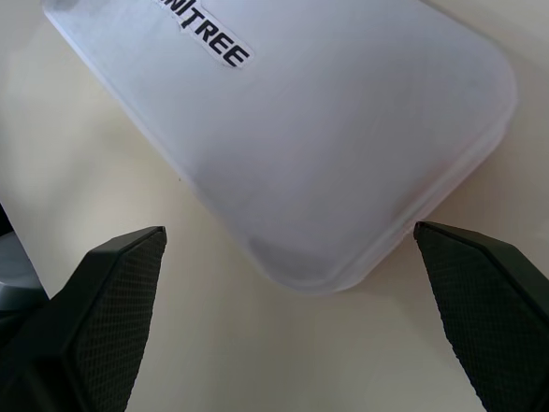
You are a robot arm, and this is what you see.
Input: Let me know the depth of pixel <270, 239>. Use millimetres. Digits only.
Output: 108
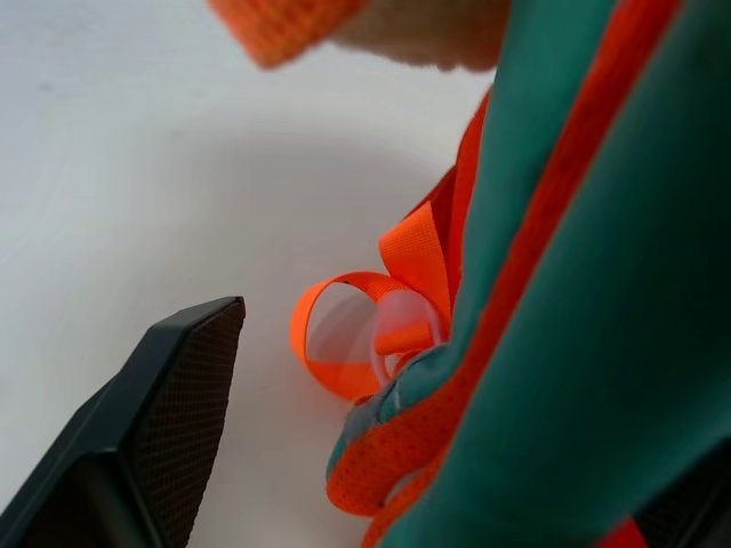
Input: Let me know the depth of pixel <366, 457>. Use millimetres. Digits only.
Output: 77
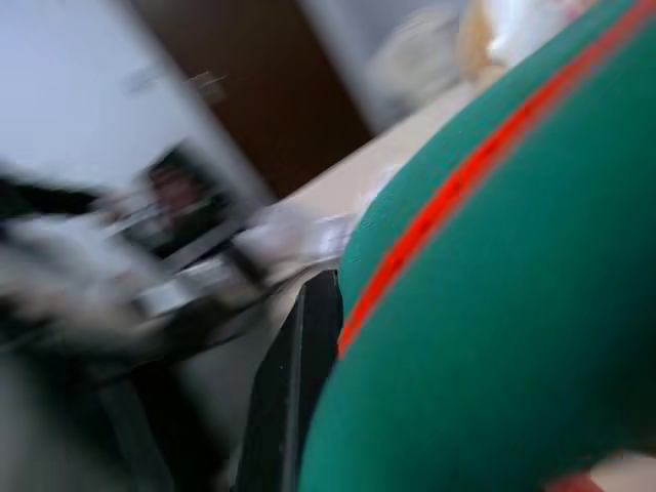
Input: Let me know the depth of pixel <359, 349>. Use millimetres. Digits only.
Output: 66
